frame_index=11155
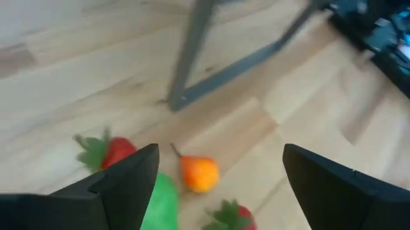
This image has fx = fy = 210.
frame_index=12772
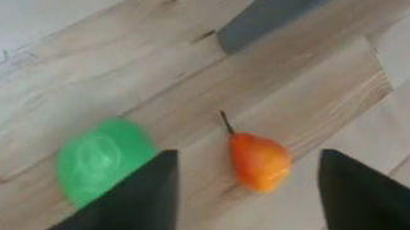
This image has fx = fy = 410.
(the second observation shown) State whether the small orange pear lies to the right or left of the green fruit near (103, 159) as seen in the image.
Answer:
right
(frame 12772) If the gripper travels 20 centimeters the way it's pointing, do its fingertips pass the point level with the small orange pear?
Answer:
yes
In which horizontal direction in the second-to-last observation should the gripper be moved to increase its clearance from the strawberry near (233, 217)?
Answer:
left
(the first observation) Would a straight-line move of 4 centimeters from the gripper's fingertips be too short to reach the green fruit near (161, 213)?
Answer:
yes
